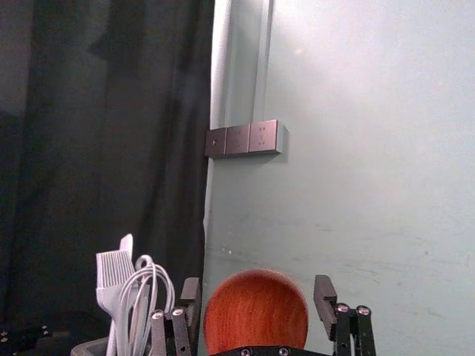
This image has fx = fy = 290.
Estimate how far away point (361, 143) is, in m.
0.686
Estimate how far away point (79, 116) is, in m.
0.755
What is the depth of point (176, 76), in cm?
92.1
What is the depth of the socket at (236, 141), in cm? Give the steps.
True size ≈ 8.2 cm
Opposite edges: (236, 153), (238, 126)
Apparent size = sqrt((238 - 236)^2 + (153 - 126)^2) = 27 px
Distance = focal length * true size / apparent size = 290 * 8.2 / 27 = 88.1 cm
